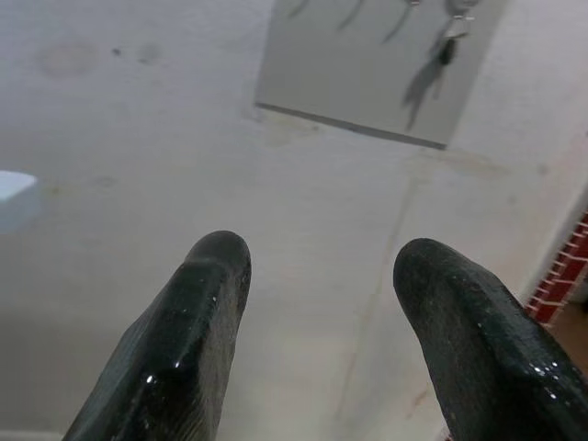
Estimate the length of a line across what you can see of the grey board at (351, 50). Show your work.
Physical size ~ 29.3 cm
Endpoints: (268, 35), (476, 73)
Size in the image = sqrt((476 - 268)**2 + (73 - 35)**2) = 211 px
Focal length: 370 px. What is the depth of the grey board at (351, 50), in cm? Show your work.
Depth = focal length * physical size / size in the image = 370 * 29.3 / 211 = 51.4 cm
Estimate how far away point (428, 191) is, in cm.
59.7
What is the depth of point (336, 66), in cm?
49.3
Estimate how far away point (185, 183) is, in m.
0.55
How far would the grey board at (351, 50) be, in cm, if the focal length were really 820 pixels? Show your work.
Depth = focal length * physical size / size in the image = 820 * 29.3 / 211 = 113.9 cm
